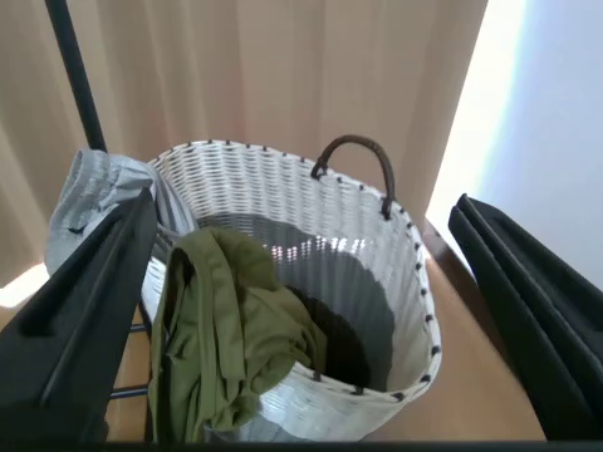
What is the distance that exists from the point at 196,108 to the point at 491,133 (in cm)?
60.6

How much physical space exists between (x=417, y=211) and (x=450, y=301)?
25.4 cm

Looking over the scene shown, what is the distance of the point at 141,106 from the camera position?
809mm

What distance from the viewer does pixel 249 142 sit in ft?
3.12

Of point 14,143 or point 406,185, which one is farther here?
point 406,185

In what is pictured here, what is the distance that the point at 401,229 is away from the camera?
1.756 ft

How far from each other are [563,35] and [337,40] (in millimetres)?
409

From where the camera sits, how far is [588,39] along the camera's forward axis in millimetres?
647

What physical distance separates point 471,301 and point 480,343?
0.337ft

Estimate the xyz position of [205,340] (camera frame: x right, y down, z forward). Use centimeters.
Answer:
(-8.3, 9.9, 34.7)

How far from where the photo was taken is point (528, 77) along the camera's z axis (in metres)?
0.74

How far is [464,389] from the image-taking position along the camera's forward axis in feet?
2.84

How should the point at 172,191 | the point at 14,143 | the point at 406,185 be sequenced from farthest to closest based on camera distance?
the point at 406,185 → the point at 14,143 → the point at 172,191

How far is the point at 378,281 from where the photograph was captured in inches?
24.35

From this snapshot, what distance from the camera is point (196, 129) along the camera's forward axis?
0.88 m

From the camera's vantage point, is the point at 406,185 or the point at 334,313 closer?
the point at 334,313

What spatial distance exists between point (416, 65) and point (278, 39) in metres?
0.34

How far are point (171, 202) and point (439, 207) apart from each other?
2.452ft

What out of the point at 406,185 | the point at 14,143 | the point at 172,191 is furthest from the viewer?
the point at 406,185

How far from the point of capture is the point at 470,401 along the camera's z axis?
2.772 ft

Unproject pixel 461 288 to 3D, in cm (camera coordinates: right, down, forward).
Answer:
(39.9, 15.6, 104.5)

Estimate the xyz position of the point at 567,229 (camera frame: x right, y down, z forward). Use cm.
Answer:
(46.4, 0.6, 73.8)
